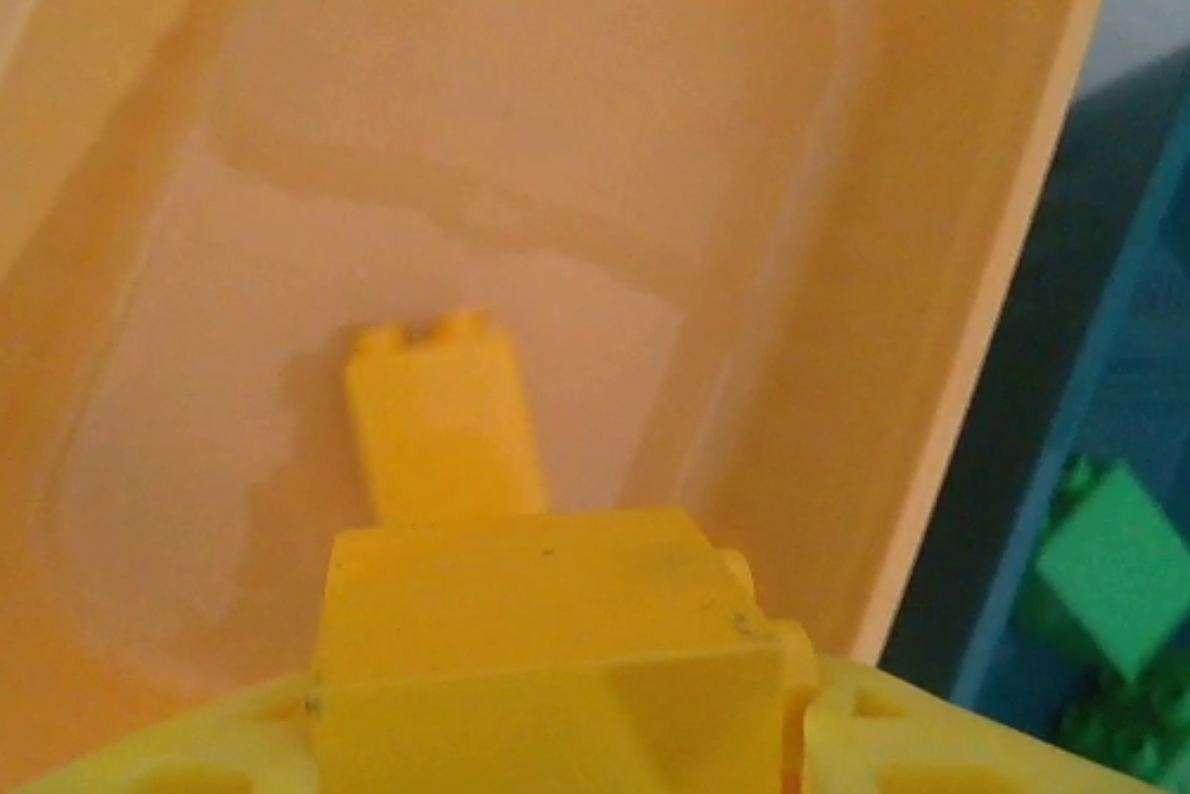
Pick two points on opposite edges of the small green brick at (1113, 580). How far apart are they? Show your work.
Physical size ≈ 4.0 cm
Edge pixels: (1071, 655), (1158, 505)
Apparent size = sqrt((1158 - 1071)^2 + (655 - 505)^2) = 173 px
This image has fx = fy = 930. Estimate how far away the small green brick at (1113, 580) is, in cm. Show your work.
Depth = focal length * physical size / apparent size = 930 * 4.0 / 173 = 21.5 cm
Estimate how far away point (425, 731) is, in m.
0.07
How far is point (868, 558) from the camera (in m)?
0.16
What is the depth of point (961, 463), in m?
0.18
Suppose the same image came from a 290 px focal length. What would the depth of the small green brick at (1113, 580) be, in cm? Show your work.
Depth = focal length * physical size / apparent size = 290 * 4.0 / 173 = 6.7 cm
